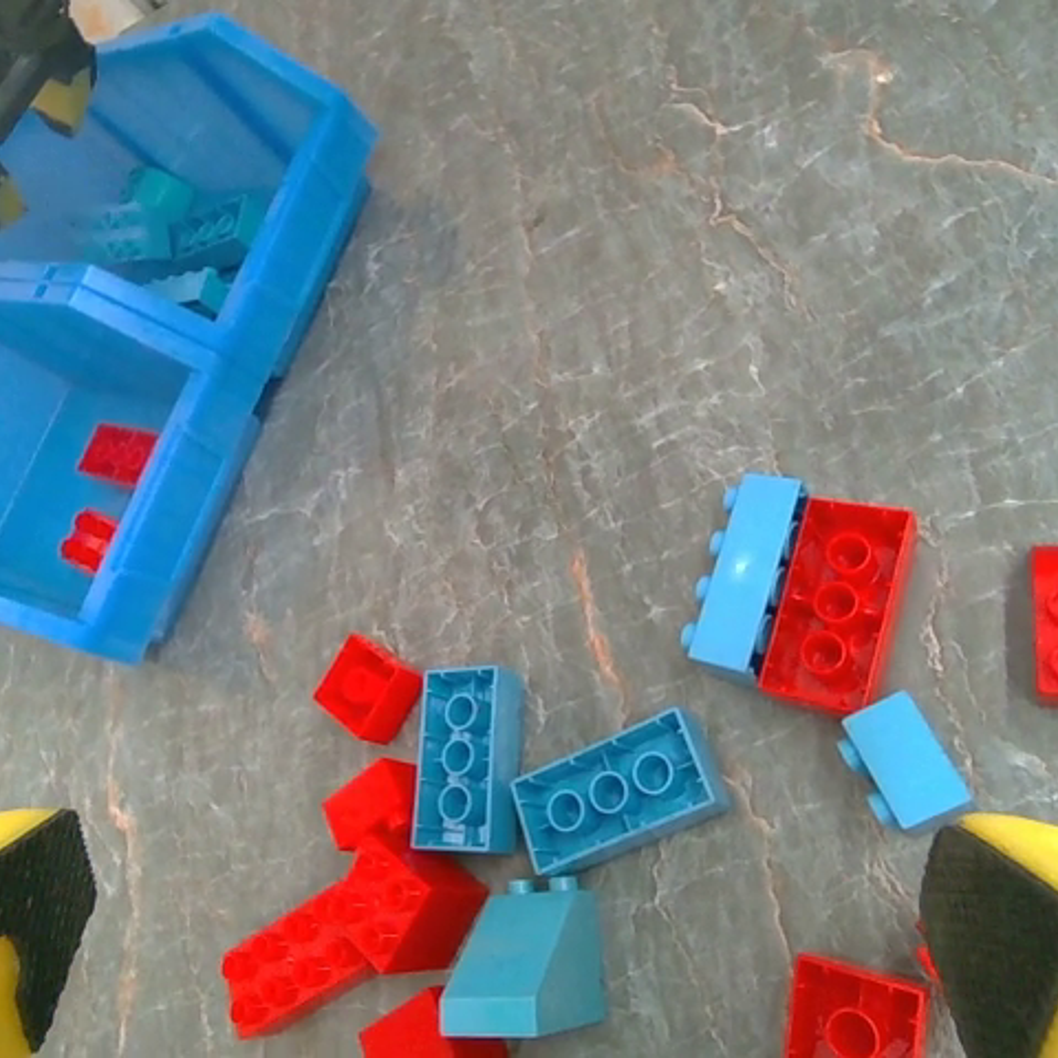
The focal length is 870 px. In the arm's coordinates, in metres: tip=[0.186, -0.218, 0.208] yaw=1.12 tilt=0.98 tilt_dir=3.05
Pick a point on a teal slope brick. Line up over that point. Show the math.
Teal slope brick: at (530, 959)
Spot straight below the gripper: (841, 901)
Error right in the image ≈ -0.083 m
Error up in the image ≈ -0.015 m
Image right, in the arm's axes = (cos(yaw), sin(yaw)) = (cos(1.12), sin(1.12)) = (0.436, 0.900)
Image up, in the arm's axes = (-sin(yaw), cos(yaw)) = (-0.900, 0.436)
Move = error right * image right + error up * image up = -0.083 * (0.436, 0.900) + (-0.015) * (-0.900, 0.436) = (-0.023, -0.081) m
Target = tip + move = (0.186, -0.218) + (-0.023, -0.081) = (0.163, -0.299) m
Length of the move = sqrt((-0.023)^2 + (-0.081)^2) = 0.084 m
Lined up already (within 0.02 m)? 0.084 >= 0.02, so no
